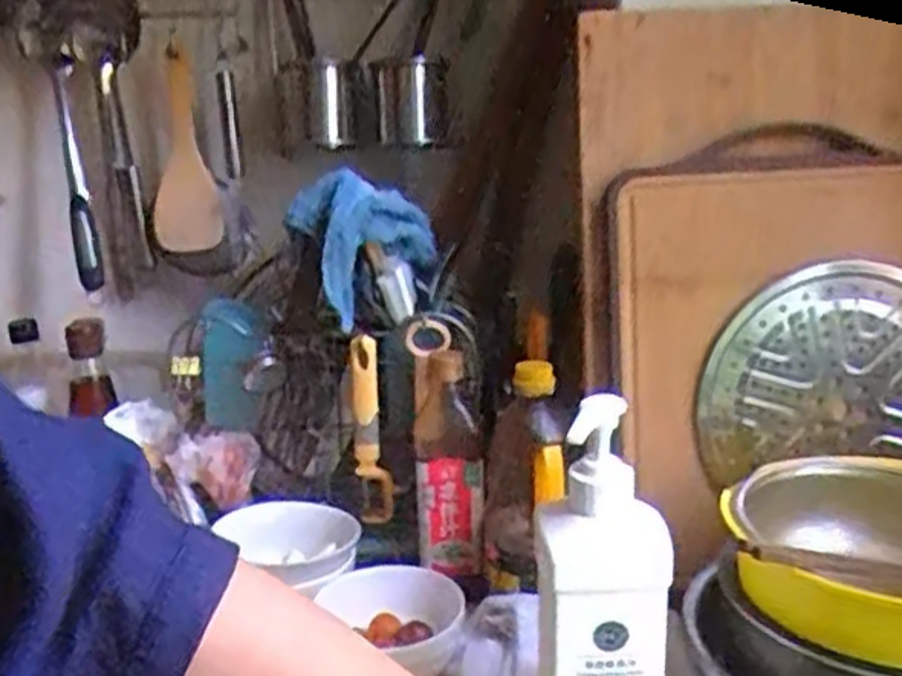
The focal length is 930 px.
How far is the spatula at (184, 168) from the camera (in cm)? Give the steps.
Edge pixels: (169, 42), (210, 249)
True span ≈ 22.7 cm
Span in the image = √((210 - 169)² + (249 - 42)²) = 211 px
Depth = focal length · true span / span in the image = 930 · 22.7 / 211 = 100.1 cm
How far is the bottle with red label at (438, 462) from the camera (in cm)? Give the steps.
Edge pixels: (436, 311), (456, 579)
True span ≈ 25.4 cm
Span in the image = √((456 - 436)² + (579 - 311)²) = 269 px
Depth = focal length · true span / span in the image = 930 · 25.4 / 269 = 87.8 cm
